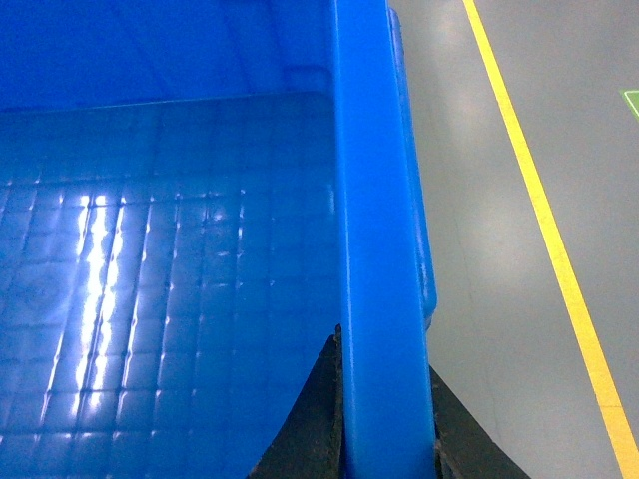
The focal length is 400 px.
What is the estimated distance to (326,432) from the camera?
0.214 feet

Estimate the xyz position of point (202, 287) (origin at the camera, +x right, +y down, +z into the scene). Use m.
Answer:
(-0.079, 0.026, 0.252)

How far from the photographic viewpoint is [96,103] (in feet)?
1.028

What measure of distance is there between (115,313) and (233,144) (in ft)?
0.444

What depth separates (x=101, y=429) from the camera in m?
0.227

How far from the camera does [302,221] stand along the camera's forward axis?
0.828 ft

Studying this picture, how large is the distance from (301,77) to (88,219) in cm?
17.6

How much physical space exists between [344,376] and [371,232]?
0.028 metres

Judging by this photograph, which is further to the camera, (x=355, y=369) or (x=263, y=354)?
(x=263, y=354)

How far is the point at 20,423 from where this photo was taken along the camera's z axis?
230 mm

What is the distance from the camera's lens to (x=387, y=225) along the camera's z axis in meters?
0.080

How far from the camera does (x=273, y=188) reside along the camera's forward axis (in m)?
0.263

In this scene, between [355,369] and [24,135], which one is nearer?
[355,369]

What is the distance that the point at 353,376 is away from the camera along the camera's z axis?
71mm

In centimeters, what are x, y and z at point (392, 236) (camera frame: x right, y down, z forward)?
(1.3, -0.2, 7.9)

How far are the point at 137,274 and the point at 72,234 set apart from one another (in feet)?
0.184

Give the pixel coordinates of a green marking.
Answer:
(631, 100)
